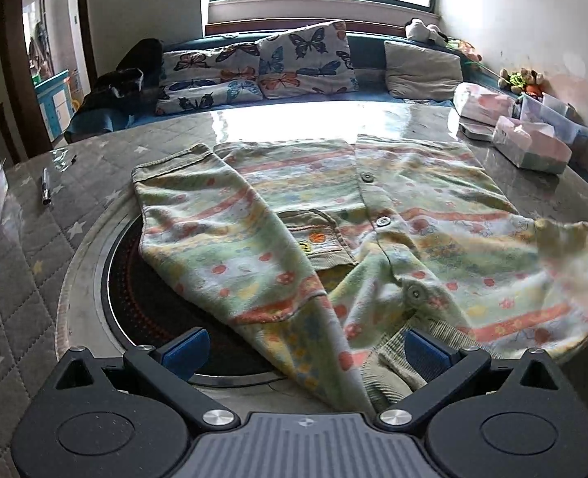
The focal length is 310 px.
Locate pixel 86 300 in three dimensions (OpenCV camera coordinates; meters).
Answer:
(-0.169, 0.046, 0.200)

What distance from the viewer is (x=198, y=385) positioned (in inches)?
6.26

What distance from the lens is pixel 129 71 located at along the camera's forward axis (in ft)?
3.79

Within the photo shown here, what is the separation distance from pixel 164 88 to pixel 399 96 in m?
1.40

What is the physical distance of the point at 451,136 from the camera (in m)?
0.42

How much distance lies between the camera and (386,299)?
0.600ft

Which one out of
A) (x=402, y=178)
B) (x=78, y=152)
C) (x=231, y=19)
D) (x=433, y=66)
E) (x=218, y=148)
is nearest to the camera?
(x=402, y=178)

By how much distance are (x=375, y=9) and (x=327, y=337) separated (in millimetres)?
2916

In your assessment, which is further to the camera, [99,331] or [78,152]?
[78,152]

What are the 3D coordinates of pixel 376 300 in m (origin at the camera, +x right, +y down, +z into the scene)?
(0.051, 0.038, 0.181)

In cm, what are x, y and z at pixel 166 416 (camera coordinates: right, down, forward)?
(-2.9, 3.9, 5.5)

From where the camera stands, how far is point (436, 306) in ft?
0.58

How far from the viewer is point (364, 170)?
31.2 cm

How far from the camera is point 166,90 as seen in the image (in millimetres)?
1478

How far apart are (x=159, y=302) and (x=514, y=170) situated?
46.9 cm

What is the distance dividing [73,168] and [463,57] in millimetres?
2443

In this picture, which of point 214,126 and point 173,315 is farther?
point 214,126

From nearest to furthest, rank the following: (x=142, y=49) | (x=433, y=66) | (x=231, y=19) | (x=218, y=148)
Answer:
(x=218, y=148)
(x=142, y=49)
(x=433, y=66)
(x=231, y=19)

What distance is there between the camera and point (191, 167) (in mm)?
330

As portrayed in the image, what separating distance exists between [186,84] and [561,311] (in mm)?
1839

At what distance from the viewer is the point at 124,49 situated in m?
1.48

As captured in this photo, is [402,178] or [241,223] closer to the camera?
[241,223]

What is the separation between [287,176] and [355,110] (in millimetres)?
250
